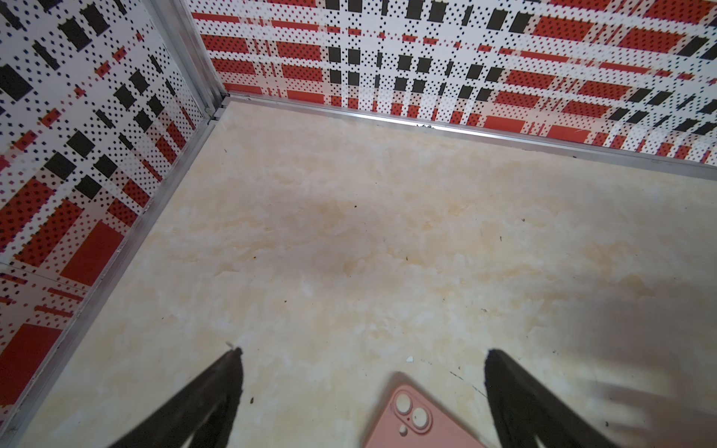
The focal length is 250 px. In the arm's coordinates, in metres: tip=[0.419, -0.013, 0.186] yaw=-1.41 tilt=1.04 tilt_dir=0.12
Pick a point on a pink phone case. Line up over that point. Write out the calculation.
Pink phone case: pixel (441, 433)
Where the gripper would land: (351, 384)
Offset right in the picture ≈ 0.082 m
Offset up in the picture ≈ -0.038 m
Picture right, in the arm's axes = (cos(yaw), sin(yaw)) = (cos(-1.41), sin(-1.41)) = (0.160, -0.987)
Picture up, in the arm's axes = (-sin(yaw), cos(yaw)) = (0.987, 0.160)
Move = offset right × picture right + offset up × picture up = 0.082 × (0.160, -0.987) + (-0.038) × (0.987, 0.160) = (-0.024, -0.087) m
New position = tip + move = (0.419, -0.013) + (-0.024, -0.087) = (0.395, -0.100) m
Length of the move = √((-0.024)² + (-0.087)²) = 0.090 m
Lined up before moving (within 0.02 m)? 0.090 ≥ 0.02, so no
